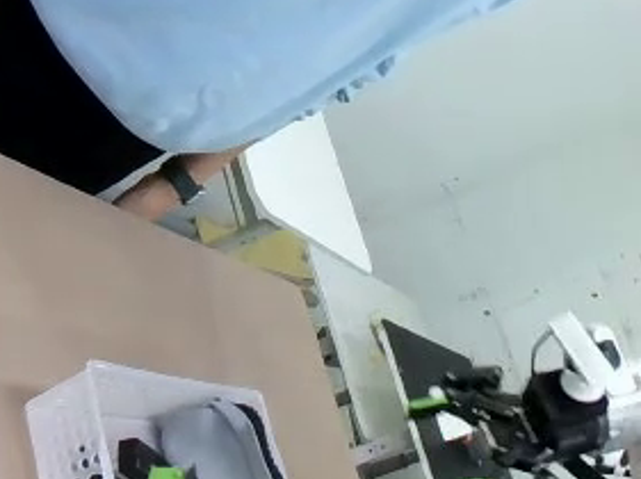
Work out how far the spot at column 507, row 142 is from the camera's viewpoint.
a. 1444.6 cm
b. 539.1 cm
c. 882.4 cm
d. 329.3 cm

d

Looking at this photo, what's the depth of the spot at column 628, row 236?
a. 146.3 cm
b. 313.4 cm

b

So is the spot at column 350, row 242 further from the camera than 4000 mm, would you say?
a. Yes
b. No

b

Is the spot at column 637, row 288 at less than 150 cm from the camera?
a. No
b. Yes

a

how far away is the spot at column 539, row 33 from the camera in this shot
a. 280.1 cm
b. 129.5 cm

a

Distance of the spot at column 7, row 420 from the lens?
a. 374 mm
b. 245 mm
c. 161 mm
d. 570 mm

d

